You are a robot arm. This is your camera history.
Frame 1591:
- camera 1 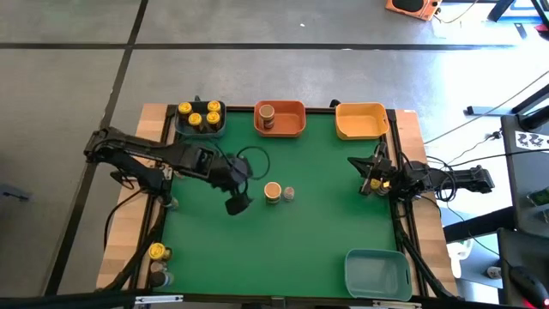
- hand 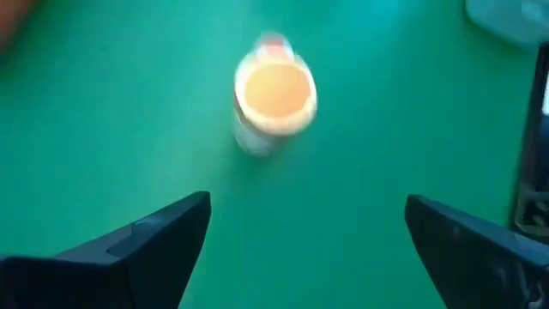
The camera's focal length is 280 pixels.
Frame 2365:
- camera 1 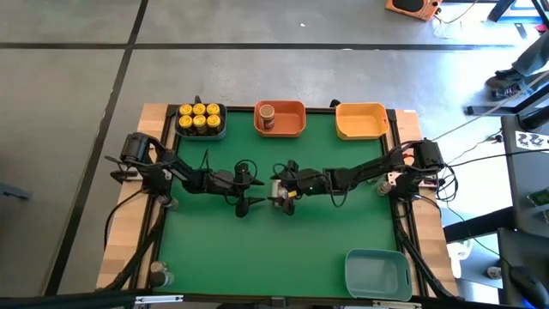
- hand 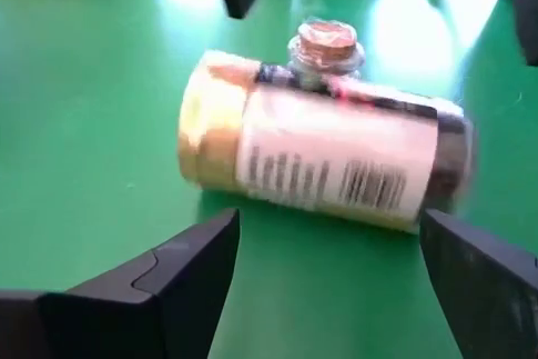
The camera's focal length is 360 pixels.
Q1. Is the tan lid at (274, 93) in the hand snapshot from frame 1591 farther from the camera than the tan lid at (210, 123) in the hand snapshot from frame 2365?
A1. yes

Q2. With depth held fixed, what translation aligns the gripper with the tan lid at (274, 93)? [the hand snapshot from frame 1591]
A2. left: 0.5 inches and up: 1.2 inches

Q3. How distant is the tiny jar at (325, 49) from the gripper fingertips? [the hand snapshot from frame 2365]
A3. roughly 2.7 inches

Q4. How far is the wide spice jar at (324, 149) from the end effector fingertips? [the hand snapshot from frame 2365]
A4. roughly 1.2 inches

